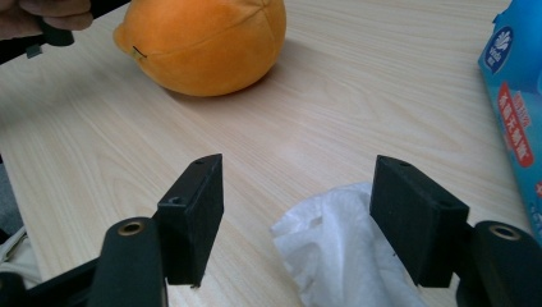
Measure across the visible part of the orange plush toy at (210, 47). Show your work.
Actual size ≈ 14.3 cm
Opposite edges: (119, 47), (280, 47)
Apparent size = 280 - 119 = 161 px
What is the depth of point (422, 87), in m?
0.218
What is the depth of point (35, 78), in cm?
38.1
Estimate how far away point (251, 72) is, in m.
0.232
